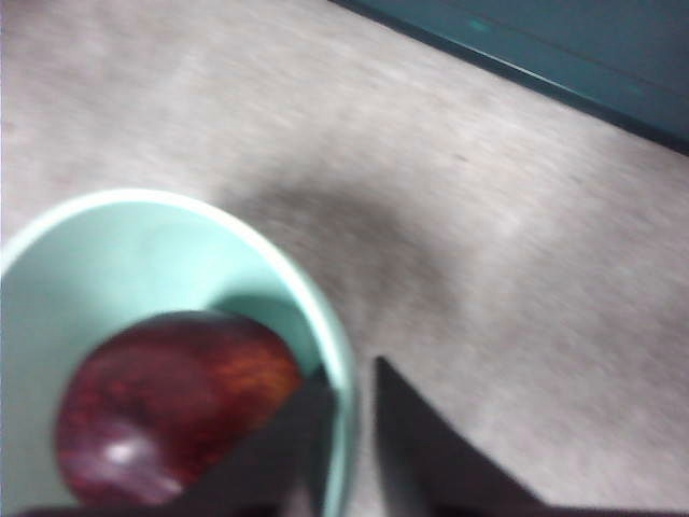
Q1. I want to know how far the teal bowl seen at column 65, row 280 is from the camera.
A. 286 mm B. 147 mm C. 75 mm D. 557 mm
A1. B.

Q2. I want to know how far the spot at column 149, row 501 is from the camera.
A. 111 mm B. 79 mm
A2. A.

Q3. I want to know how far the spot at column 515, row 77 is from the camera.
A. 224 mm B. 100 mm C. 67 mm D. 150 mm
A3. D.

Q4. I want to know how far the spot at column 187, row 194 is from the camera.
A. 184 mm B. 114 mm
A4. A.

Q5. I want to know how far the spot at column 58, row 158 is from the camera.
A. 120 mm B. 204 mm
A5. B.

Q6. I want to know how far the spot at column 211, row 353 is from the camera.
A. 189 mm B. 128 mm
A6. B.

